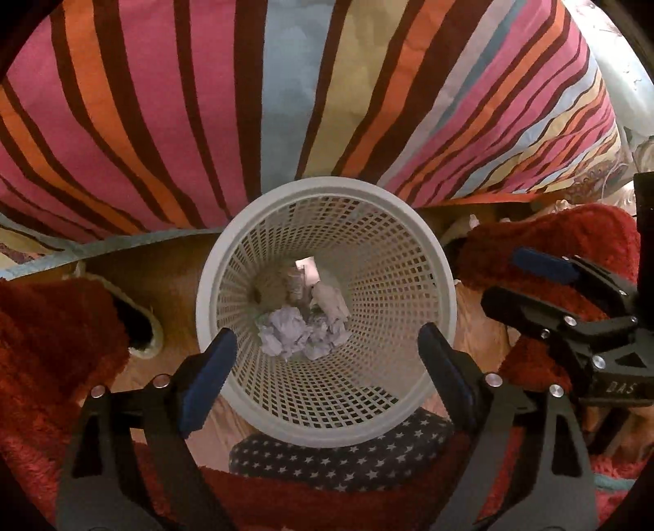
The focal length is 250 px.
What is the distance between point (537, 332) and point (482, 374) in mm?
40

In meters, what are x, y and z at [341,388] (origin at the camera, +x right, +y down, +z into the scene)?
(0.018, 0.150, 0.282)

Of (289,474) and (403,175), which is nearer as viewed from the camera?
(289,474)

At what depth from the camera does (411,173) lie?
0.815ft

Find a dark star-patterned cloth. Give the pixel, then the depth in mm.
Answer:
(339, 461), 177 mm

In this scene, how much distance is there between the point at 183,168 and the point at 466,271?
43.0cm

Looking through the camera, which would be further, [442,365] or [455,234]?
[455,234]

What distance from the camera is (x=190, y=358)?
8.1cm

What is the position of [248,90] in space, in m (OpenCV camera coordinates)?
(-0.042, -0.093, 0.105)

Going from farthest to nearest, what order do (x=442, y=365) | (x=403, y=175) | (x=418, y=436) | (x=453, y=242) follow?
1. (x=453, y=242)
2. (x=403, y=175)
3. (x=418, y=436)
4. (x=442, y=365)

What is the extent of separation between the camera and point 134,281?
0.34 meters

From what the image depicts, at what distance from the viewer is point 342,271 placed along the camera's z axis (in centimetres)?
40.8

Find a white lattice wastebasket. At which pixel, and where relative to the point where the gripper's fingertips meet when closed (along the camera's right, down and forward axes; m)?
[229,253], offset (-0.077, -0.045, 0.059)

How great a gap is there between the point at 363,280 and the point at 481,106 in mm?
287

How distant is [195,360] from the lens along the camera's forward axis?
0.08 m

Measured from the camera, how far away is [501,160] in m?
0.24

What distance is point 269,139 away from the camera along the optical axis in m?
0.15

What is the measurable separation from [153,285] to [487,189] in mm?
582

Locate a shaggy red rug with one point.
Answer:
[49,347]

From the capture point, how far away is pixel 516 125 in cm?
16.9
